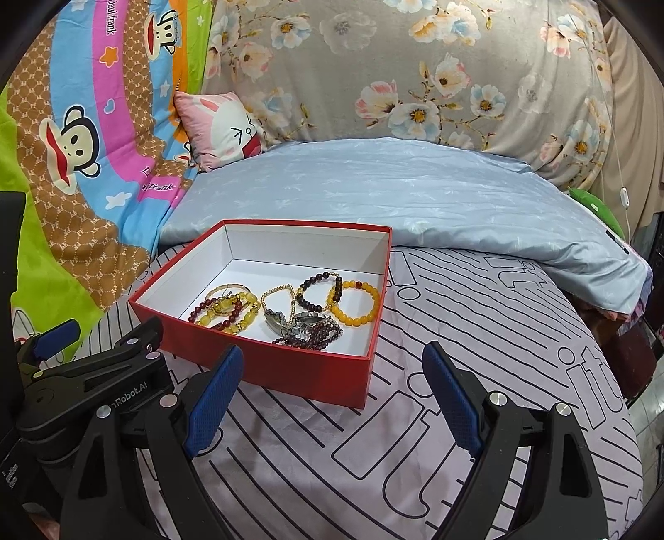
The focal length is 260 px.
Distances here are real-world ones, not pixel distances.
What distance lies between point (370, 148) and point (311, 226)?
0.75 meters

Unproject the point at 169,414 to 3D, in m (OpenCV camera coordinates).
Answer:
(-0.051, 0.042, 0.059)

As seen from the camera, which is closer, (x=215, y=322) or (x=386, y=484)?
(x=386, y=484)

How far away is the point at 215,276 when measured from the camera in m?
0.33

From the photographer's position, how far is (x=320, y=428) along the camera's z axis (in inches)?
6.52

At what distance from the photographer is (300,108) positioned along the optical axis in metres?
0.91

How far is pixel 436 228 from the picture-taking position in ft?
1.14

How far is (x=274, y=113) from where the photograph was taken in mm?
933

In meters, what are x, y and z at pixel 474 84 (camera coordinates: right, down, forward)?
(0.569, -0.789, 0.695)

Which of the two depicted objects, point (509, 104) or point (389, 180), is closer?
point (389, 180)

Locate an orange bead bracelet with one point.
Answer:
(355,301)

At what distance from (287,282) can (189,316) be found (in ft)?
0.42

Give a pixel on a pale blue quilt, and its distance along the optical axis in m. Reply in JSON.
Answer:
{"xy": [394, 195], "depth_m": 0.463}

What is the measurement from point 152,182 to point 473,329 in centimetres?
72.2

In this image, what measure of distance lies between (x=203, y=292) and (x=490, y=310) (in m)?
0.35

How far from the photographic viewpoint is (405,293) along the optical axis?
11.20 inches

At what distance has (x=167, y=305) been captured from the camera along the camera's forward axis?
0.24 metres

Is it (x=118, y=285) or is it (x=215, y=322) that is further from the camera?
(x=118, y=285)

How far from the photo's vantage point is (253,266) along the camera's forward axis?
1.132 feet
